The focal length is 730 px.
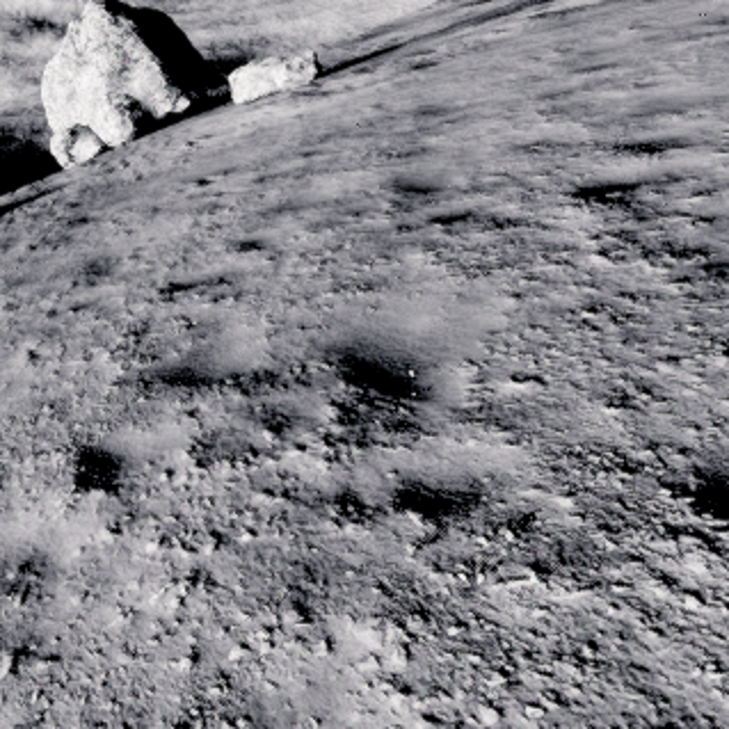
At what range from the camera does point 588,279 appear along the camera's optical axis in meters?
5.26

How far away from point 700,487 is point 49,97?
3315cm

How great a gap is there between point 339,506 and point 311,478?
12.7 inches

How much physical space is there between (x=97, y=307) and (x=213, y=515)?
469 centimetres

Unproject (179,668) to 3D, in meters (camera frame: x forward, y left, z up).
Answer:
(2.97, 0.79, -1.30)

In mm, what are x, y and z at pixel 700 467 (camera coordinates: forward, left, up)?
(3371, -1449, -461)

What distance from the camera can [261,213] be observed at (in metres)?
9.23

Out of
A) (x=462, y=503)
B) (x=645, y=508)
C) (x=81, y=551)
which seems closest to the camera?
(x=645, y=508)

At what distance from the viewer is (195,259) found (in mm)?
8302

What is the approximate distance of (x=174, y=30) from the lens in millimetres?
32307

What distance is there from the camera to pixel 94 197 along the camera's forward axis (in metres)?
15.1

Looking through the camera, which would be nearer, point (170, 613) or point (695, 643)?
point (695, 643)

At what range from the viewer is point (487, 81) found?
12.5m

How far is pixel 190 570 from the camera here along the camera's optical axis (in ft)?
11.5

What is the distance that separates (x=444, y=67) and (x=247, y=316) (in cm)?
1107

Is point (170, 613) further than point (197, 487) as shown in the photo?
No

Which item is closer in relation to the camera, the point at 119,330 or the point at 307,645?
the point at 307,645

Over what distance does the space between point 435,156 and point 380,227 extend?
222cm

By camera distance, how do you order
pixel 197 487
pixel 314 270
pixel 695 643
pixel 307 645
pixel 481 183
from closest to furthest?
pixel 695 643 < pixel 307 645 < pixel 197 487 < pixel 314 270 < pixel 481 183

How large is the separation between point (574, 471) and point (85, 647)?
7.95 feet

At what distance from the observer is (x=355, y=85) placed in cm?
1777

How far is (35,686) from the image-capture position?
304cm

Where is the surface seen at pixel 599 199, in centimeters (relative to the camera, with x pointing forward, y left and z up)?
(649, -193, 136)
